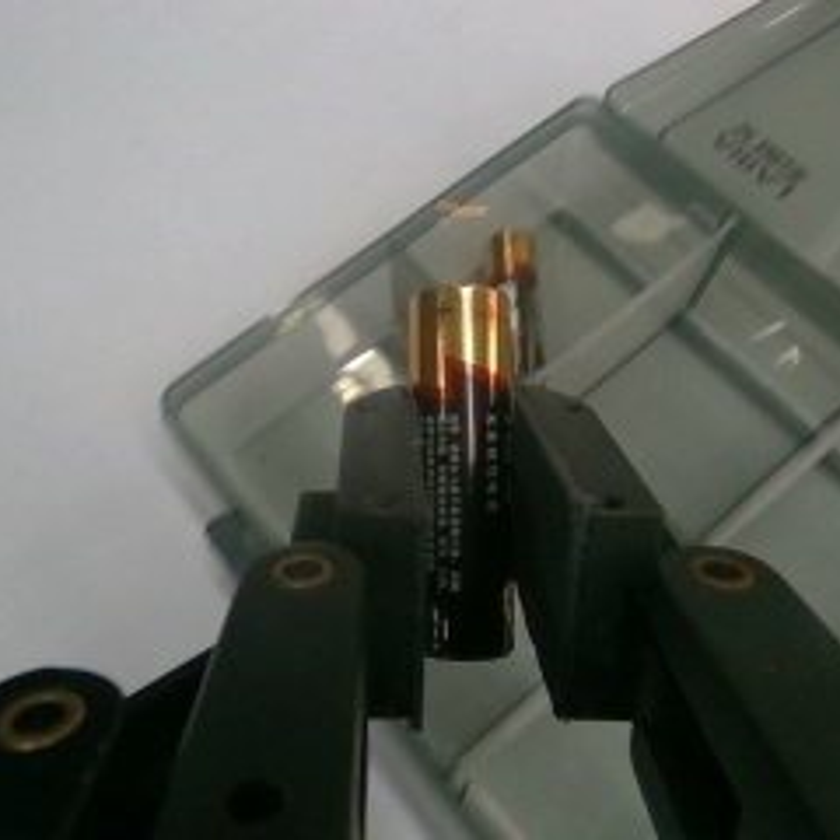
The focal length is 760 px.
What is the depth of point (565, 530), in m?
0.077
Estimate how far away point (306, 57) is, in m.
0.254
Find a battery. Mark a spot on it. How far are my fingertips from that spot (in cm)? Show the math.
Where the fingertips would meet: pixel (450, 463), depth ≈ 11.2 cm
Battery: pixel (460, 358), depth ≈ 9.9 cm
Ahead = object depth − fingertip depth = 9.9 − 11.2 = -1.3 cm
Right of the fingertips ≈ 0.0 cm
Down from the fingertips ≈ -1.4 cm
Distance = √(ahead² + right² + down²) = √((-1.3)² + 0.0² + (-1.4)²) = 1.9 cm
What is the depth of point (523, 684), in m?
0.177
